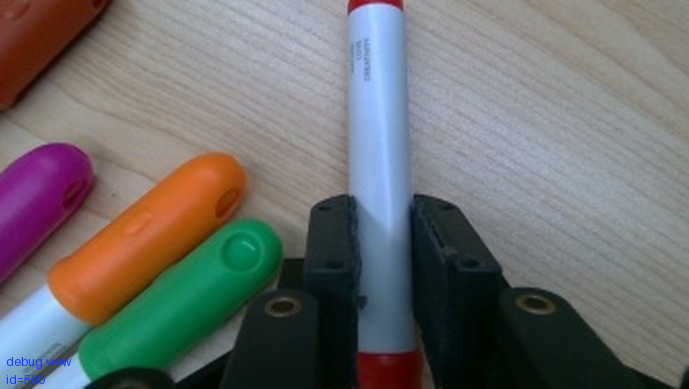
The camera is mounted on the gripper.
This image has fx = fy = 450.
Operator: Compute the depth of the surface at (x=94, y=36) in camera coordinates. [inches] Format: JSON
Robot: {"result_in": 4.8}
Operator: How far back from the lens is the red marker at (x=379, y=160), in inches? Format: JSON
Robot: {"result_in": 3.6}
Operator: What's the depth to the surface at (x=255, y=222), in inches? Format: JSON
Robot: {"result_in": 4.0}
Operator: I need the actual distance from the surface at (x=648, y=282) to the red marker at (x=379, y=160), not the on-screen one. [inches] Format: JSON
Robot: {"result_in": 3.0}
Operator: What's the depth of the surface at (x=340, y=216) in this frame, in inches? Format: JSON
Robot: {"result_in": 3.4}
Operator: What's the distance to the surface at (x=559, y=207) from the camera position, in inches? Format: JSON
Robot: {"result_in": 4.5}
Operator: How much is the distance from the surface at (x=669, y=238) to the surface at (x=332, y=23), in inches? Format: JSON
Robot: {"result_in": 4.1}
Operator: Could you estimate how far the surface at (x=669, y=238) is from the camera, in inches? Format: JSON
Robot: {"result_in": 4.5}
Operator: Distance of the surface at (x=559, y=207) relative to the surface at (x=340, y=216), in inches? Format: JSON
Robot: {"result_in": 2.5}
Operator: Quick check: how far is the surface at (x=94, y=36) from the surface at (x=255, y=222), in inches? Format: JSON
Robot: {"result_in": 2.9}
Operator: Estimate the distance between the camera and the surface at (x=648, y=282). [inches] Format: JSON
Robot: {"result_in": 4.4}
